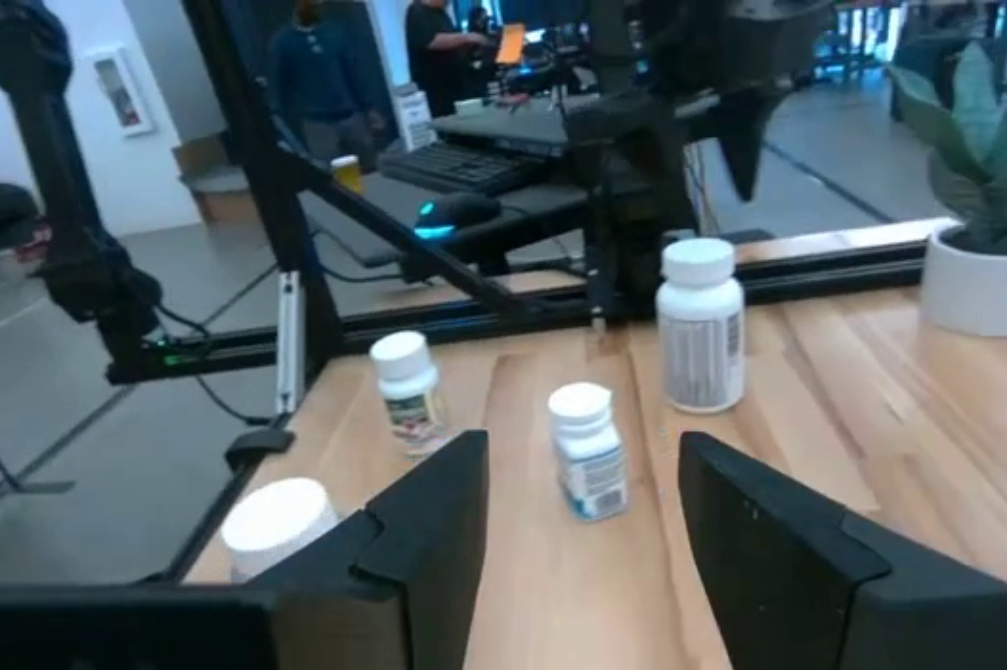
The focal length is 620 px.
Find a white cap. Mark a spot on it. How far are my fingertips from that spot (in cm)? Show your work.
Where the fingertips would meet: at (593, 453), depth ~ 10.9 cm
White cap: at (700, 258), depth ~ 44.8 cm
Forward = object depth - fingertip depth = 44.8 - 10.9 = 33.9 cm
Right of the fingertips ~ 11.0 cm
Down from the fingertips ~ -8.3 cm
Distance = sqrt(forward**2 + right**2 + down**2) = sqrt(33.9**2 + 11.0**2 + (-8.3)**2) = 36.6 cm
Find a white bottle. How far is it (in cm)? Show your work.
Location: (700, 296)
Edge pixels: (698, 239), (703, 412)
Apparent span = sqrt((703 - 698)**2 + (412 - 239)**2) = 173 px
Actual span ~ 13.8 cm
Depth = focal length * actual span / apparent span = 620 * 13.8 / 173 = 49.5 cm
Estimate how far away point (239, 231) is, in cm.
470.8
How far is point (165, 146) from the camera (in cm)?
486.9
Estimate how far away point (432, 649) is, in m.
0.069
